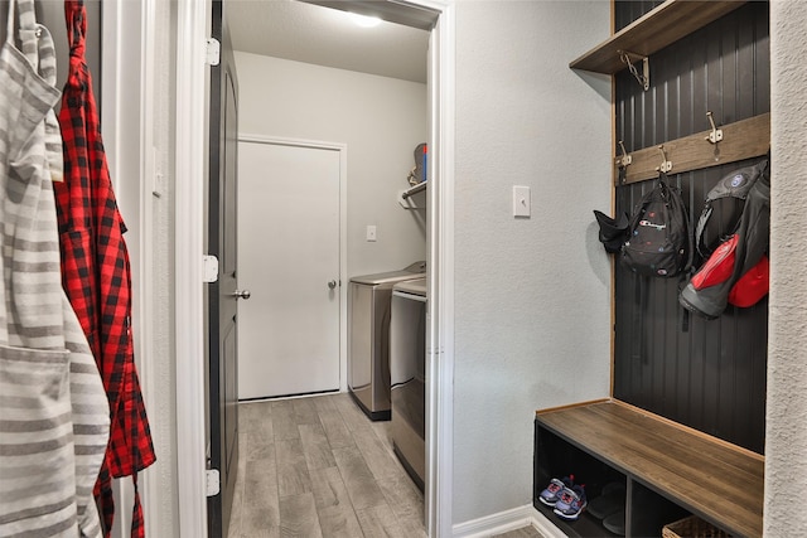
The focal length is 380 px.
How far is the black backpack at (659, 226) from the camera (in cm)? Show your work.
Edge pixels: (660, 175), (660, 277)
True size ~ 37.6 cm
Size in pixels = 277 - 175 = 102 px
Depth = focal length * true size / size in pixels = 380 * 37.6 / 102 = 140.1 cm
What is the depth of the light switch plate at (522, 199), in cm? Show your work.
Edge pixels: (521, 185), (521, 217)
True size ~ 13.2 cm
Size in pixels = 217 - 185 = 32 px
Depth = focal length * true size / size in pixels = 380 * 13.2 / 32 = 156.8 cm
